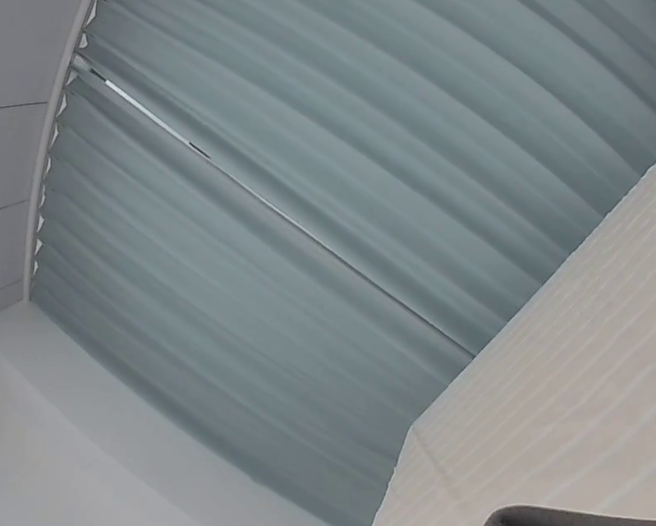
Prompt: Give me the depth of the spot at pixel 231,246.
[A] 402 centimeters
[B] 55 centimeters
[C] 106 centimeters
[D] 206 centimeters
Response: D

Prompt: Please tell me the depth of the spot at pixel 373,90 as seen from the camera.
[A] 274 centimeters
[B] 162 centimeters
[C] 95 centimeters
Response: B

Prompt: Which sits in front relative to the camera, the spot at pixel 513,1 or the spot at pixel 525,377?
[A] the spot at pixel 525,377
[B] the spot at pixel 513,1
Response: A

